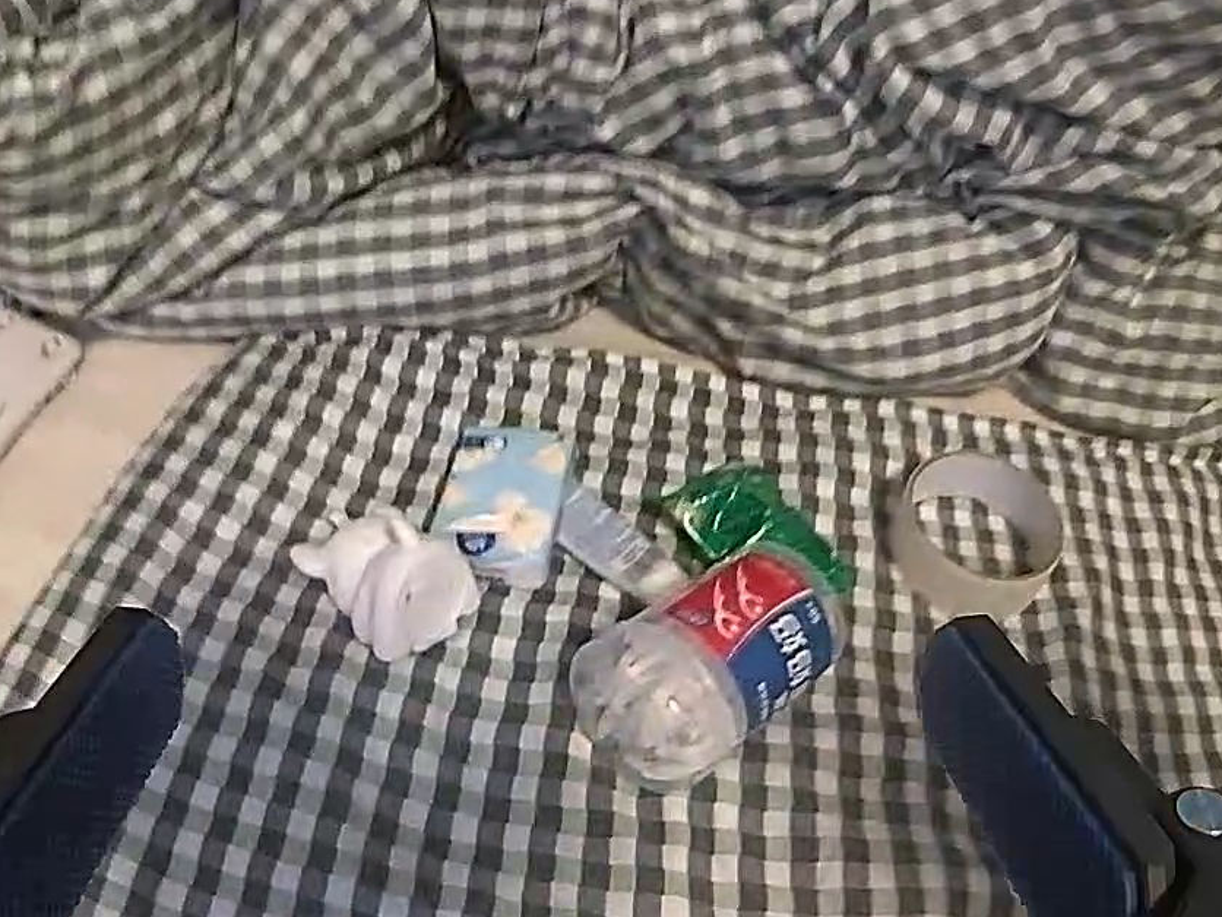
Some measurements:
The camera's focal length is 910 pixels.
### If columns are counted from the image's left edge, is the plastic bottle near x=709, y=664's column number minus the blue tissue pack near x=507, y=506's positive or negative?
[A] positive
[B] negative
A

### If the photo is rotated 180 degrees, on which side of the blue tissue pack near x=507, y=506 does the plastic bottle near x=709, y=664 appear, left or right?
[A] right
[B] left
B

